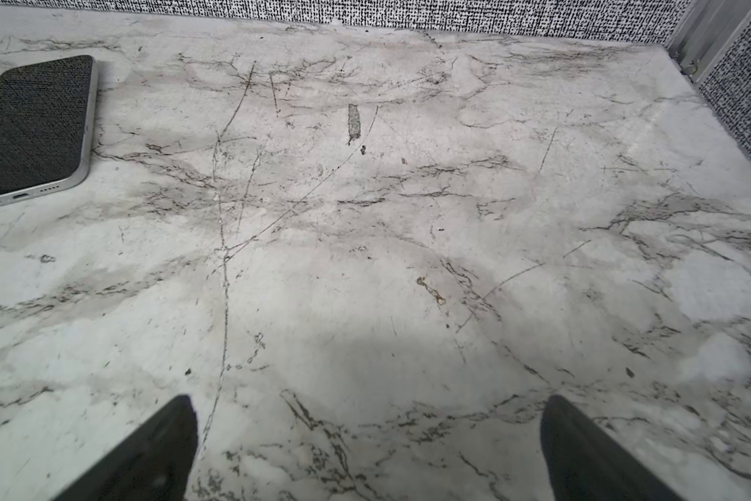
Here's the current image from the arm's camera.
lateral move to align with the phone near (28, 158):
Left: 22.6 centimetres.
forward fingertip travel left to the phone near (28, 158):
16.7 centimetres.
